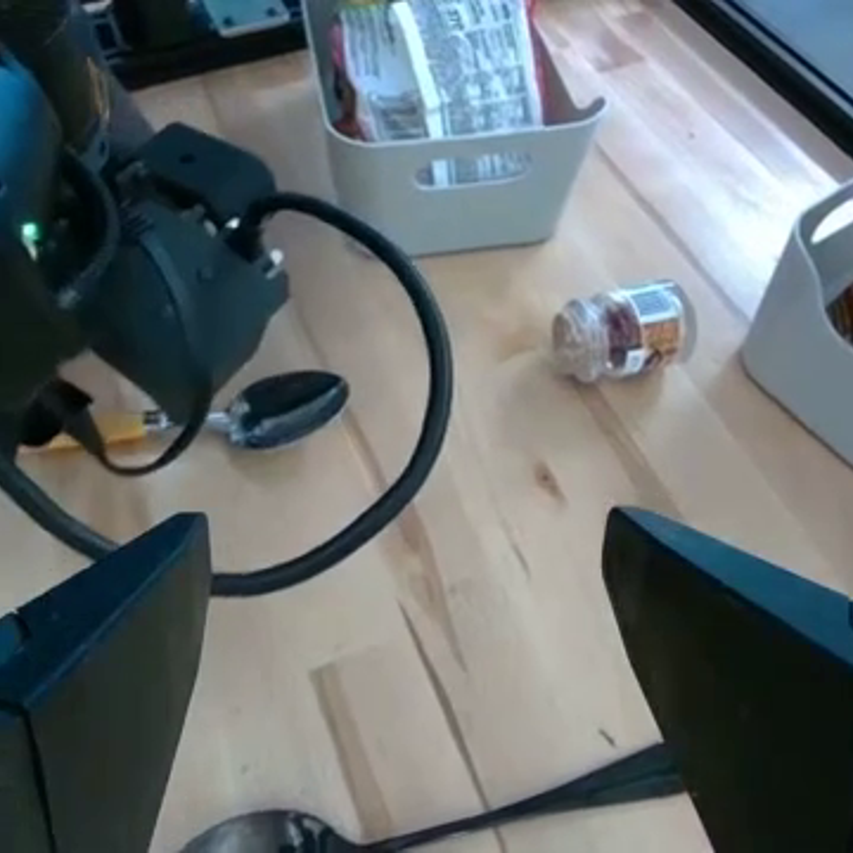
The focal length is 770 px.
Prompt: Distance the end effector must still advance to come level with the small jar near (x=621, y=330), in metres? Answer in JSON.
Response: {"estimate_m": 0.247}

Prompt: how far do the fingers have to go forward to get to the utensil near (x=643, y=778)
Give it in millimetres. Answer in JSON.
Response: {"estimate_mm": 119}

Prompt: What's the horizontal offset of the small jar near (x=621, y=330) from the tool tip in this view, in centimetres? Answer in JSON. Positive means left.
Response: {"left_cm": -11.2}

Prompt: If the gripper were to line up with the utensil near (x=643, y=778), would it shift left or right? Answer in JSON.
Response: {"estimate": "right"}

